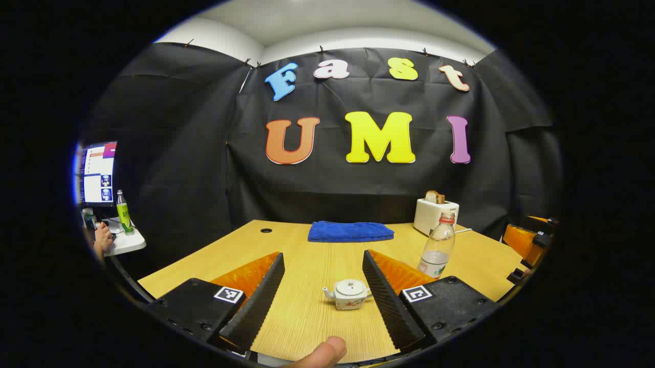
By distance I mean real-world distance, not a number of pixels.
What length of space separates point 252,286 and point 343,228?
56.6cm

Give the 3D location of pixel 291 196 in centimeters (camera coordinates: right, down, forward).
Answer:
(-17.1, 5.0, 78.7)

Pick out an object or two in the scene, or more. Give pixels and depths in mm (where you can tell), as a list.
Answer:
- folded blue towel [350, 231]: 592 mm
- teapot [349, 294]: 210 mm
- white toaster [435, 215]: 500 mm
- water bottle [438, 246]

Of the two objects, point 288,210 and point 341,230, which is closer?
point 341,230

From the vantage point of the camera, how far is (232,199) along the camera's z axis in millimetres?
823

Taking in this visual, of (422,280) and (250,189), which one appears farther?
(250,189)

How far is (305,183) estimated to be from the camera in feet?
2.53

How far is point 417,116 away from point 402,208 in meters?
0.53

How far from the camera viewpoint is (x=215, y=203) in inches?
28.97

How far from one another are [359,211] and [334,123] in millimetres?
506

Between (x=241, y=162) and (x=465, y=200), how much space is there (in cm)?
123.0

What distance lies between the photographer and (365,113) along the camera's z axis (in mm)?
712

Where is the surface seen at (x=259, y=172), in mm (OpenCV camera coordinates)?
(-349, -86, 796)

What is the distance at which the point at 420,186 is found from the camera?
67.2cm

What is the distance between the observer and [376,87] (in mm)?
695

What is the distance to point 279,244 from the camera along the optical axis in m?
0.52

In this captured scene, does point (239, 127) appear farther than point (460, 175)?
Yes

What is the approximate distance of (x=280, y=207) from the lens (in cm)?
80.2
